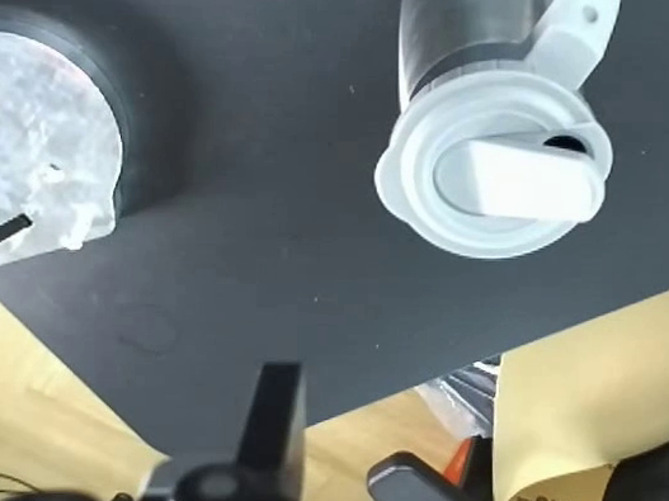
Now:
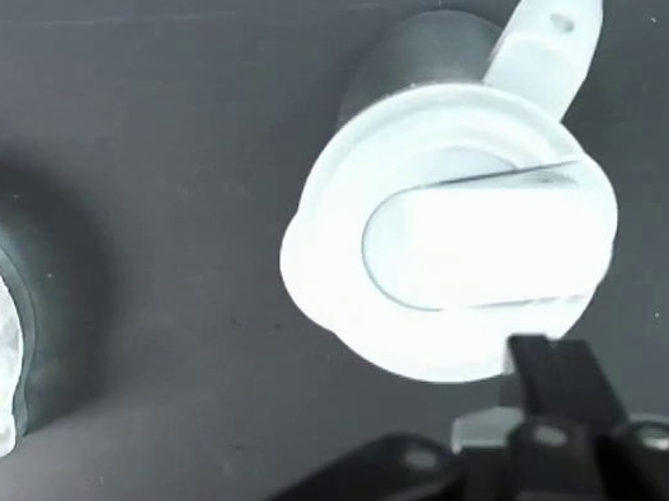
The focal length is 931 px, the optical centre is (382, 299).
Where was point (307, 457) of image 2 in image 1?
[349, 247]
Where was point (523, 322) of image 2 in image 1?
[537, 231]
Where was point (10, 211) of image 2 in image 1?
[108, 39]
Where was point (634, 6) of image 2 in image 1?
out of view
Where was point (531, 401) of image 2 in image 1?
on the gripper
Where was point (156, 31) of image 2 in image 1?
out of view
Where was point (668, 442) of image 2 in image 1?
on the gripper
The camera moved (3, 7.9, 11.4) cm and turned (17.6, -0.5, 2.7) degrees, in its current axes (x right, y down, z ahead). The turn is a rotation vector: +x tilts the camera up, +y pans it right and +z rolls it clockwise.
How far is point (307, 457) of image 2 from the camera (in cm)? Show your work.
Match in image 1: (349, 247)
Lens distortion: small
With the camera's turn undone = (349, 247) rotated by (-17.6, 0.5, -2.7) degrees = (361, 539)
Disparity in y = 539 - 457 = 82 px
Pixels from centre = 539 - 299 = 240 px
Depth = (focal length · move down - pixels from centre · move ahead) / disparity = (931 · 7.9 - 240 · 11.4) / 82 = (7354.9 - 2736) / 82 = 4618.9 / 82 = 56.3 cm
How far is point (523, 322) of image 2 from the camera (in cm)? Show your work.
Match in image 1: (537, 231)
Lens distortion: small
With the camera's turn undone = (537, 231) rotated by (-17.6, 0.5, -2.7) degrees = (553, 513)
Disparity in y = 513 - 322 = 191 px
Pixels from centre = 513 - 299 = 214 px
Depth = (focal length · move down - pixels from centre · move ahead) / disparity = (931 · 7.9 - 214 · 11.4) / 191 = (7354.9 - 2439.6) / 191 = 4915.3 / 191 = 25.7 cm
